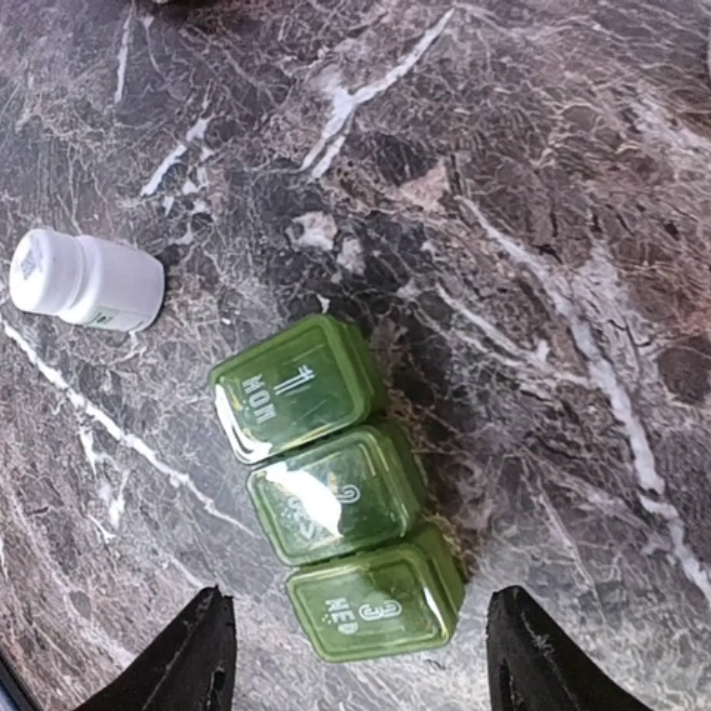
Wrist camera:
Of the green pill box at (305, 384) and the green pill organiser at (341, 496), which one is closer to the gripper's fingertips?

green pill organiser

Horizontal position check: is the green pill organiser at (341, 496) right or left of the white cap at (45, 277) in the image?

right

If we drive the gripper forward 10 centimetres, do the fingertips go past the point where they'd be even with the white cap at (45, 277)?

yes

Looking from the white cap at (45, 277) in the image, is the green pill box at (305, 384) up or down?

down

